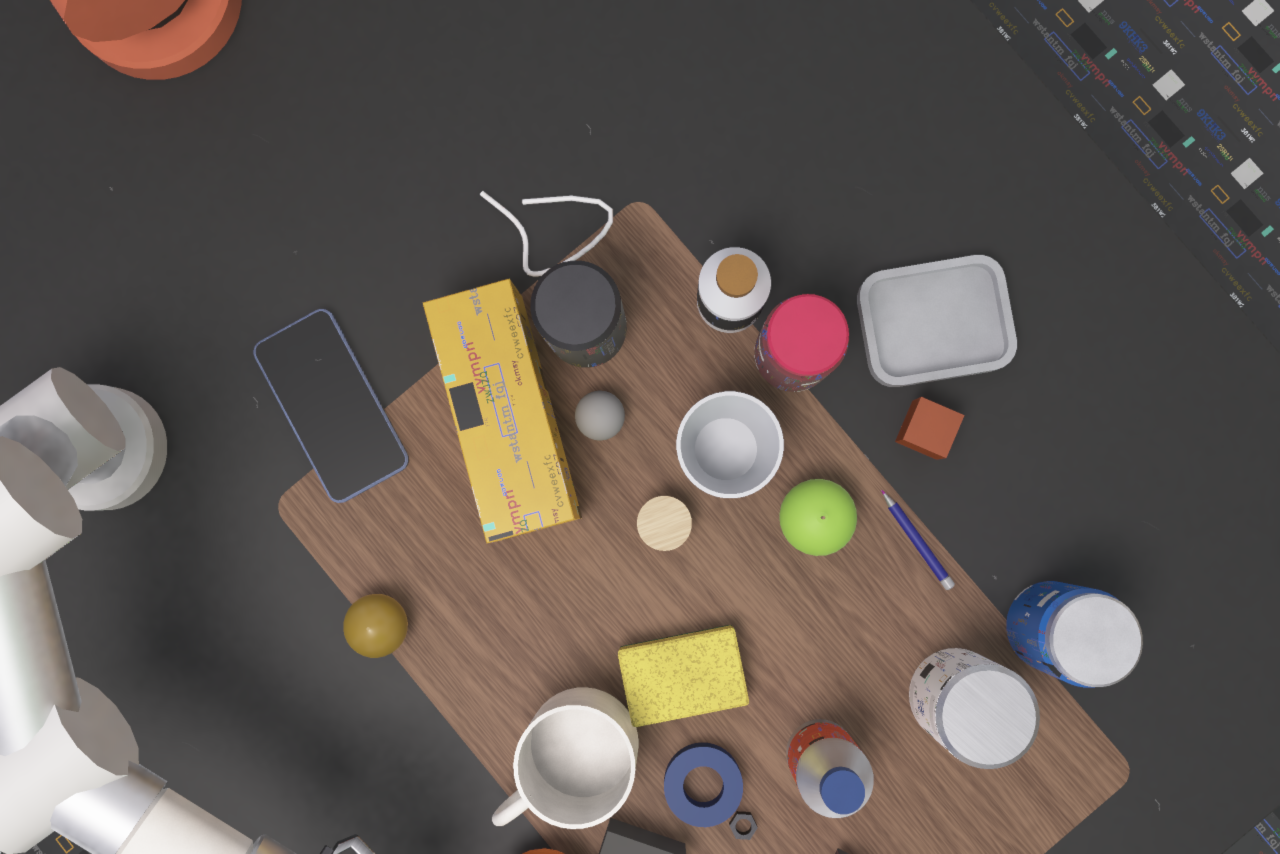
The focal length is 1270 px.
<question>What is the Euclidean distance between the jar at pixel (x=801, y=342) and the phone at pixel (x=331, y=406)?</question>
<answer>Roughly 387 millimetres in a straight line.</answer>
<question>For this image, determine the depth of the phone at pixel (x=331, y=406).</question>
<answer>About 1027 millimetres from the camera.</answer>
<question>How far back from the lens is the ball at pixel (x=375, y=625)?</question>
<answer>About 975 millimetres from the camera.</answer>
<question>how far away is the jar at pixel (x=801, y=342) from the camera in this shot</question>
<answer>Approximately 911 millimetres.</answer>
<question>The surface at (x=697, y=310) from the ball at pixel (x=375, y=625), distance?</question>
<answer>357 millimetres</answer>
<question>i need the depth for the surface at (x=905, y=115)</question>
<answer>It's 1039 millimetres away.</answer>
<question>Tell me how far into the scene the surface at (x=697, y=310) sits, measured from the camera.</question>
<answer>Close to 1033 millimetres.</answer>
